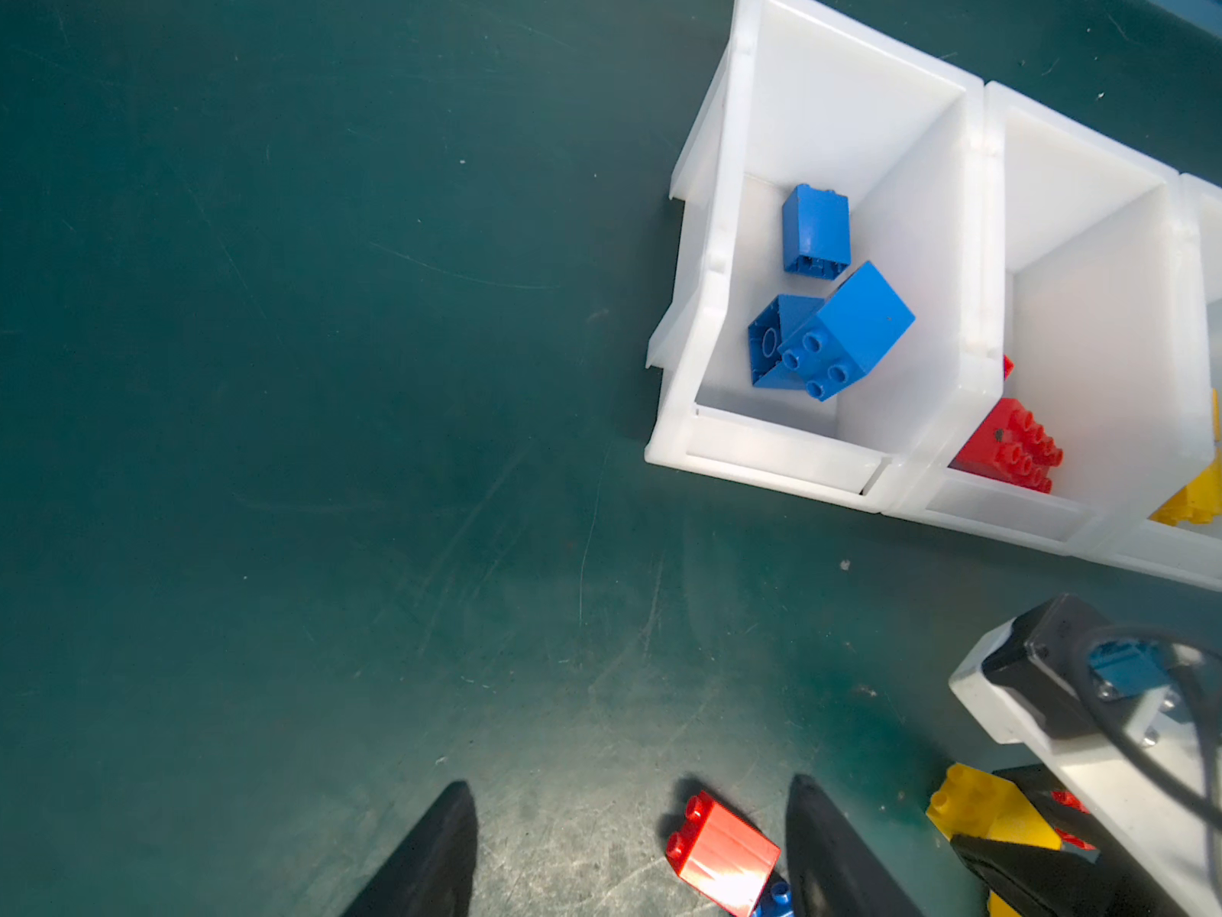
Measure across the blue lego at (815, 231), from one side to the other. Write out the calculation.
True span ≈ 3.6 cm
Edge pixels: (783, 232), (849, 231)
Apparent span = sqrt((849 - 783)^2 + (232 - 231)^2) = 66 px
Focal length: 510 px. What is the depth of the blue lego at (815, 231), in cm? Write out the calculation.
Distance from the camera = focal length * true span / apparent span = 510 * 3.6 / 66 = 27.8 cm
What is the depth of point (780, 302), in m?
0.243
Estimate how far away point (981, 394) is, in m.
0.207
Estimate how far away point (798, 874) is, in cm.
8.2
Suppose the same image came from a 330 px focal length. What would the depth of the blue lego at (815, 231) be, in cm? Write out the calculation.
Distance from the camera = focal length * true span / apparent span = 330 * 3.6 / 66 = 18.0 cm
